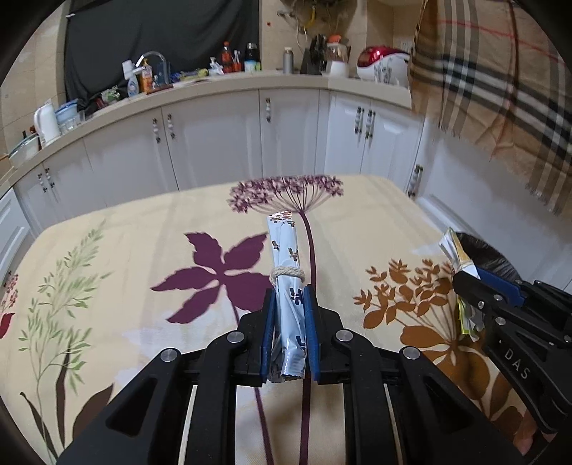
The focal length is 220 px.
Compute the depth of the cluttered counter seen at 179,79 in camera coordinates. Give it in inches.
Estimated at 38.4 inches.
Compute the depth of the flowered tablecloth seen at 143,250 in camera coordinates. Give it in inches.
Estimated at 8.5 inches.
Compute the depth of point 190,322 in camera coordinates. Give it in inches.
Estimated at 6.2 inches.
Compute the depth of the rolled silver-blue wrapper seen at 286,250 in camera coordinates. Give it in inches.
Estimated at 5.3 inches.
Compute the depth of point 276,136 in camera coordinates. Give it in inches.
Estimated at 38.0 inches.
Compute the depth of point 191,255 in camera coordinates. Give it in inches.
Estimated at 8.3 inches.
